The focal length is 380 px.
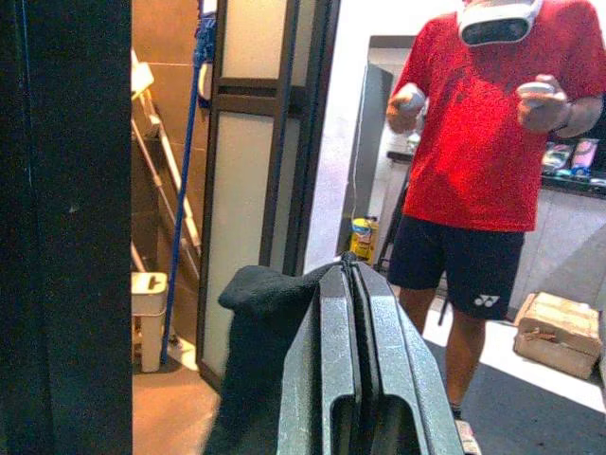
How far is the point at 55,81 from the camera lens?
1.043 feet

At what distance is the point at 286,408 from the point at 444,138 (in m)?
1.14

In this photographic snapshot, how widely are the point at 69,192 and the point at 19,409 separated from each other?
207 mm

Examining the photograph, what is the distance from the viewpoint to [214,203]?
1256 millimetres

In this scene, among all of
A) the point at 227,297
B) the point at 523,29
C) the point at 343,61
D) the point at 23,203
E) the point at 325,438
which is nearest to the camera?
the point at 325,438

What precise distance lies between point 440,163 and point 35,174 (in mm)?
1009

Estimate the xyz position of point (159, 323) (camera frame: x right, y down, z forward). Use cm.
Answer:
(-51.6, 36.6, 140.9)

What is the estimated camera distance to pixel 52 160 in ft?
1.08

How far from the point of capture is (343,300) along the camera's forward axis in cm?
8.8

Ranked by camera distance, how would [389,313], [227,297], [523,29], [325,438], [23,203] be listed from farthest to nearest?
[523,29] > [23,203] > [227,297] > [389,313] > [325,438]

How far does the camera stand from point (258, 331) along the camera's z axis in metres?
0.11

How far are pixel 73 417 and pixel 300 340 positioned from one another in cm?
45.8

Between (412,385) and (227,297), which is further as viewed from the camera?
(227,297)

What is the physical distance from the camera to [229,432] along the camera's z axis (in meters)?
0.12

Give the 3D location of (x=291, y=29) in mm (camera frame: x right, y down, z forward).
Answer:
(-24, -501, 989)

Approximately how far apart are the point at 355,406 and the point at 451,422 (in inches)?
0.65

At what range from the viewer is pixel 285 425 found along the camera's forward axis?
65 mm

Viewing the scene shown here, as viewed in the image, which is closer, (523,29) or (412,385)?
(412,385)

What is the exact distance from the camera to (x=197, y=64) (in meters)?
1.26

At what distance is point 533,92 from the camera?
0.86 meters

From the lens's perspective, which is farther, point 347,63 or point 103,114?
point 347,63

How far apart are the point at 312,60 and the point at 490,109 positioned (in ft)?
1.60

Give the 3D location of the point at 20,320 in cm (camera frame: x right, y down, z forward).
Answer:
(-24.9, 8.6, 34.2)
